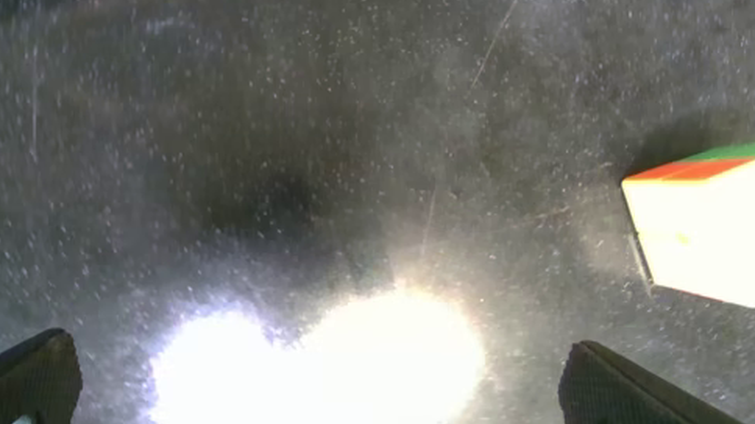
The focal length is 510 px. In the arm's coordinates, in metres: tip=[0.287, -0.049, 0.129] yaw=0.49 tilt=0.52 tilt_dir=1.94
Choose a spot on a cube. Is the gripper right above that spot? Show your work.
Cube: pixel (737, 223)
Where the gripper would land: (303, 265)
Error right in the image ≈ 0.155 m
Error up in the image ≈ 0.024 m
Image right, in the arm's axes = (cos(yaw), sin(yaw)) = (cos(0.49), sin(0.49)) = (0.882, 0.471)
Image up, in the arm's axes = (-sin(yaw), cos(yaw)) = (-0.471, 0.882)
Move = error right * image right + error up * image up = 0.155 * (0.882, 0.471) + 0.024 * (-0.471, 0.882) = (0.125, 0.094) m
New position = tip + move = (0.287, -0.049) + (0.125, 0.094) = (0.412, 0.045) m
Length of the move = sqrt(0.125^2 + 0.094^2) = 0.156 m
Lined up (within 0.02 m)? 0.156 >= 0.02, so no
